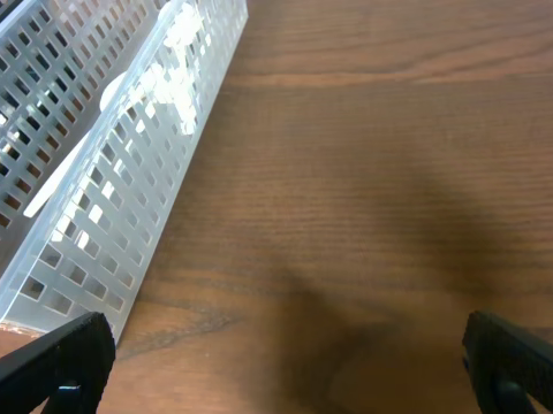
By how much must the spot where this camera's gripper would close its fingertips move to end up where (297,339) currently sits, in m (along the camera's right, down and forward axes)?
(0.010, 0.034, 0.097)

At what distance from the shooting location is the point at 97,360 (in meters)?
0.094

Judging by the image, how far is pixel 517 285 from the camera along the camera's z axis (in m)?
0.189

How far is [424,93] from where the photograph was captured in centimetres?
27.3

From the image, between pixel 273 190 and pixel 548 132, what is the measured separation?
0.182 meters

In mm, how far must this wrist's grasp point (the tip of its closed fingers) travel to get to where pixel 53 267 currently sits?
104

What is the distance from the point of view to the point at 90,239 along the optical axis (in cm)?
16.9

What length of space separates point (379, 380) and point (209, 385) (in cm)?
8.3

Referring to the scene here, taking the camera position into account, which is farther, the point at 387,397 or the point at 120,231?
the point at 120,231

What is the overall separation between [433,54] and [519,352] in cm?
27.8

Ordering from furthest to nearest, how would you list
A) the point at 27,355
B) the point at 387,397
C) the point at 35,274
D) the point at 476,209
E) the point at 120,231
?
1. the point at 476,209
2. the point at 120,231
3. the point at 387,397
4. the point at 35,274
5. the point at 27,355

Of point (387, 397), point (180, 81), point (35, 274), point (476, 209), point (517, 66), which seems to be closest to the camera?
point (35, 274)

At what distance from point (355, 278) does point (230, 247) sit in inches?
2.97

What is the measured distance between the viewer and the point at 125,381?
19.4 cm

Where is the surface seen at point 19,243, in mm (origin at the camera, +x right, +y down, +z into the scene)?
(-173, 24, 251)

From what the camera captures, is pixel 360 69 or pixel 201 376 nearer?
pixel 201 376

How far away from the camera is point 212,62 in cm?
28.7

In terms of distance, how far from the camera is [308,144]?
0.262 metres

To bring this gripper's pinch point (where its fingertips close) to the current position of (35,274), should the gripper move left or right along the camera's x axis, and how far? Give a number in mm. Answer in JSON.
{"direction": "left", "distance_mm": 89}

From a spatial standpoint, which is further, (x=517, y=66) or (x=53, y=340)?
(x=517, y=66)

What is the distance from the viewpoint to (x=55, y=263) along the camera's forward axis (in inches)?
5.88

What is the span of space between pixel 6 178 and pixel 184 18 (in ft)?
0.523

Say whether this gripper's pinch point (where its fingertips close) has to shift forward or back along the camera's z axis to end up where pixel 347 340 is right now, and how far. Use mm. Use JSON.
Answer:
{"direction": "forward", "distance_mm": 93}

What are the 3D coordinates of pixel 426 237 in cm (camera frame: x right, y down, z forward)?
(8.5, 1.7, 21.1)

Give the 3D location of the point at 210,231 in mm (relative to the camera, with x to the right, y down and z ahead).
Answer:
(-41, 15, 235)

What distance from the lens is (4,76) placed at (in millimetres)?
243

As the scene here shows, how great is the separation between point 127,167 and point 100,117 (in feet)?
0.096
